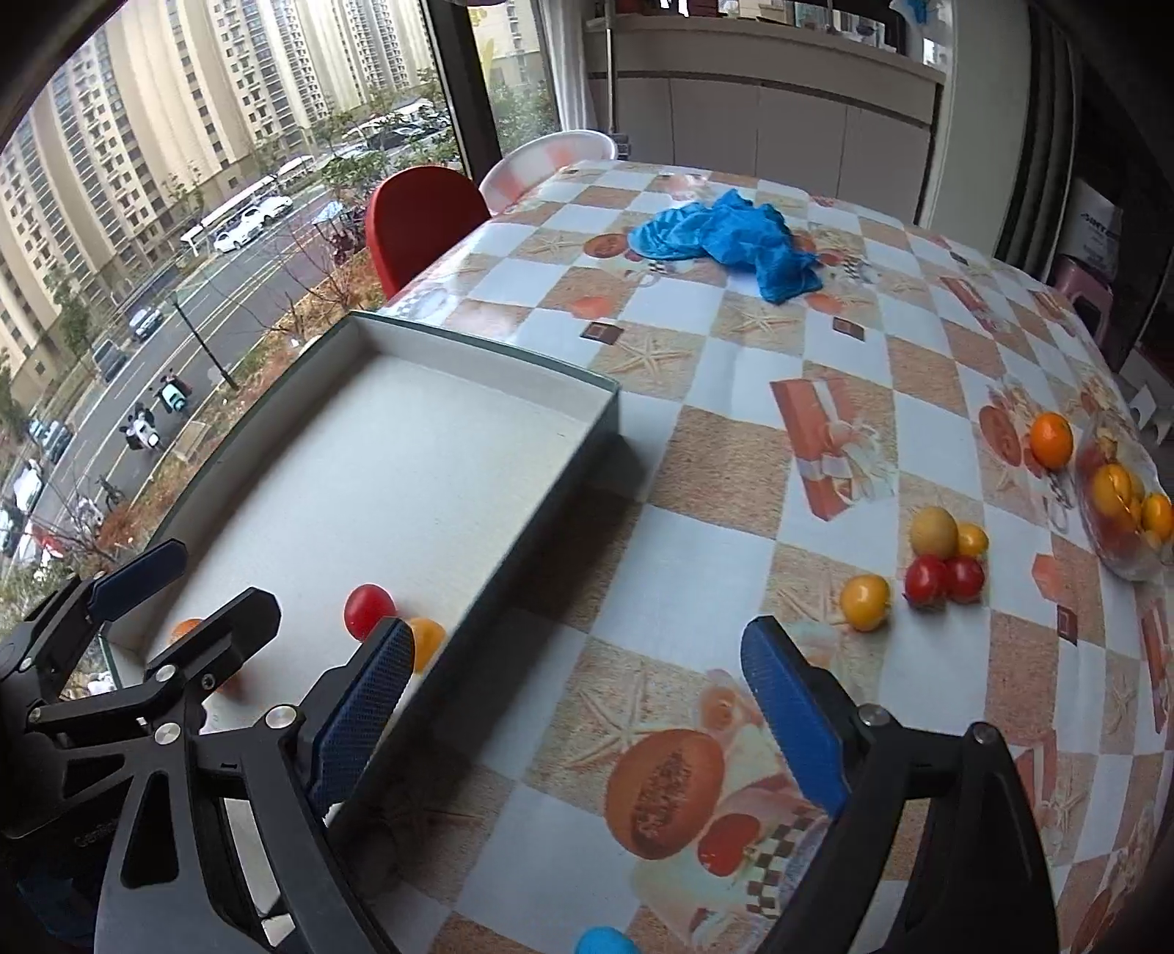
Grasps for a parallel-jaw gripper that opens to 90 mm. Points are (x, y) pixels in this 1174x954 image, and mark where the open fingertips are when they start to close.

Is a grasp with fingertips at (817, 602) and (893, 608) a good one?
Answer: Yes

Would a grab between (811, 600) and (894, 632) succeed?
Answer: Yes

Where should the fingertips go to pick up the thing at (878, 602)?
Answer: [[826, 565], [884, 648]]

